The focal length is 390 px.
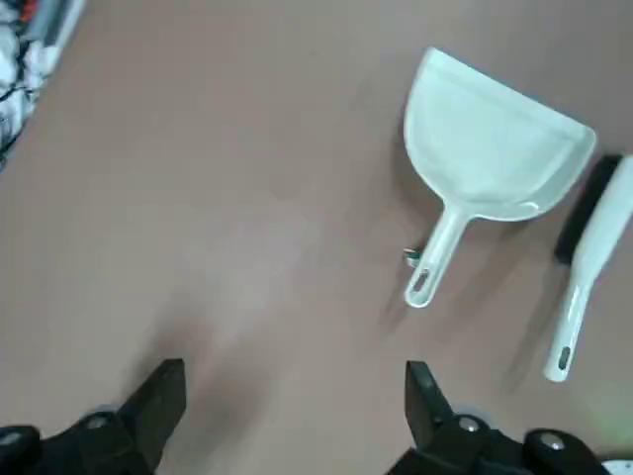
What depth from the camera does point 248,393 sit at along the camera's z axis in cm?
57.0

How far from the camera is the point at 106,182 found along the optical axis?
535 millimetres

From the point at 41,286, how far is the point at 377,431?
54.5 cm

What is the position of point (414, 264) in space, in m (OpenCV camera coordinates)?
(0.131, 0.030, 0.521)

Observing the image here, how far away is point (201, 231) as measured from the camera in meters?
0.537

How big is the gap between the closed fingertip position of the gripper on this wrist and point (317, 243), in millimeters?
375

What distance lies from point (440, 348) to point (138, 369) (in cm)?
44.7

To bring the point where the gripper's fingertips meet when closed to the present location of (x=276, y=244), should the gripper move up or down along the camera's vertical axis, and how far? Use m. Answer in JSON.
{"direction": "up", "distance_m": 0.048}

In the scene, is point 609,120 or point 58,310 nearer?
point 609,120

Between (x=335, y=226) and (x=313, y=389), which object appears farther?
(x=313, y=389)

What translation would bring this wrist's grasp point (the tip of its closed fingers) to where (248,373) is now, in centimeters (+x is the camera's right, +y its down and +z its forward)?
(-9.4, 14.2, 41.0)

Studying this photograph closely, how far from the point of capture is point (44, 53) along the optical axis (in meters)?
0.512

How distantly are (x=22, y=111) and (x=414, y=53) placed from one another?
21.11 inches

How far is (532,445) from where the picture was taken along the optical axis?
9.0 centimetres

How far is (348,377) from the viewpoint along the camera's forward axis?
1.823 ft

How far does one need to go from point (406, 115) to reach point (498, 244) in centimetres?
21.3

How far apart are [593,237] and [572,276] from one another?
0.172ft

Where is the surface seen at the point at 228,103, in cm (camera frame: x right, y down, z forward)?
(-11.8, -18.5, 50.7)

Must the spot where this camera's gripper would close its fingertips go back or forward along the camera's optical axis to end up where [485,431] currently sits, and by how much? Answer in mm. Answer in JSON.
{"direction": "back", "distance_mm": 62}

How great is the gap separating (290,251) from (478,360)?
306mm

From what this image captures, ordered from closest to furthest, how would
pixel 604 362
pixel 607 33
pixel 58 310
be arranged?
pixel 607 33 < pixel 604 362 < pixel 58 310

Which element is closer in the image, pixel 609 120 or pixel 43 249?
pixel 609 120

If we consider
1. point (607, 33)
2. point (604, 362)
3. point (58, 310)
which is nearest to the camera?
point (607, 33)

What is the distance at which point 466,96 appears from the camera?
1.583 ft

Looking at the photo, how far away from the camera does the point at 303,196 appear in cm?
52.0

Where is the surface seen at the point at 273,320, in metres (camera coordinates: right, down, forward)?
(-0.064, 0.110, 0.550)

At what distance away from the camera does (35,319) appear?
0.576m
